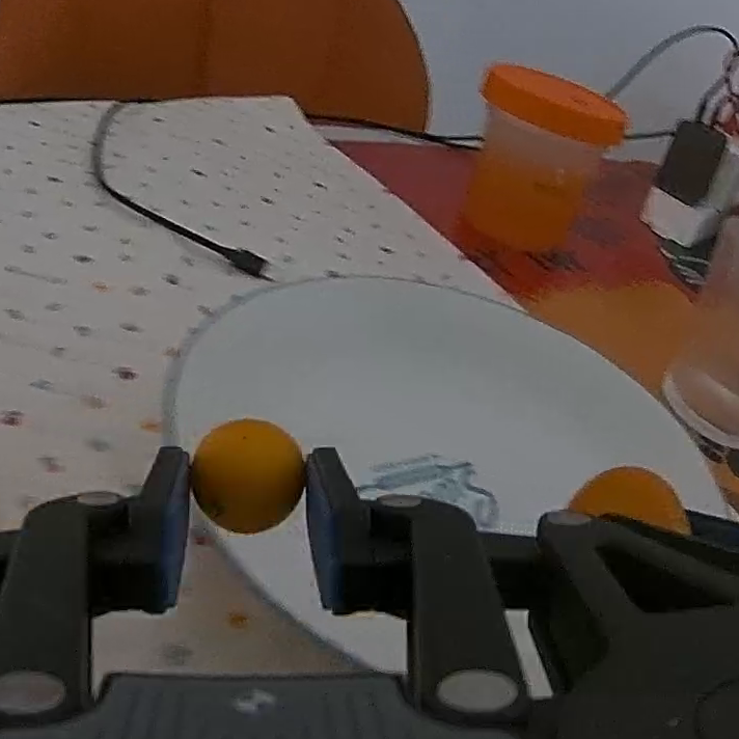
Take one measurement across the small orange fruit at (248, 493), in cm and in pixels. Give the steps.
Actual size: about 2.2 cm
Opposite edges: (248, 418), (248, 535)
Apparent size = 535 - 418 = 117 px
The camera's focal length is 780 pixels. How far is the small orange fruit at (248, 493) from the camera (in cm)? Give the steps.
Depth = focal length * actual size / apparent size = 780 * 2.2 / 117 = 14.7 cm
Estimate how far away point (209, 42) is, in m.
0.806
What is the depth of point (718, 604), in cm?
7.1
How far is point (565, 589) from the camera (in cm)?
8.1
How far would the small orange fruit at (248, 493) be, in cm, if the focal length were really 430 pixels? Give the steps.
Depth = focal length * actual size / apparent size = 430 * 2.2 / 117 = 8.1 cm
